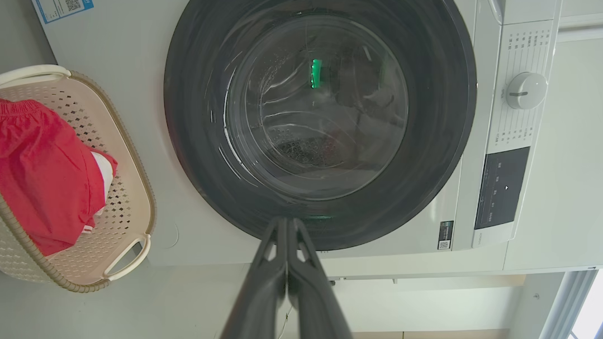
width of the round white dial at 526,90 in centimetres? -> About 5.2 centimetres
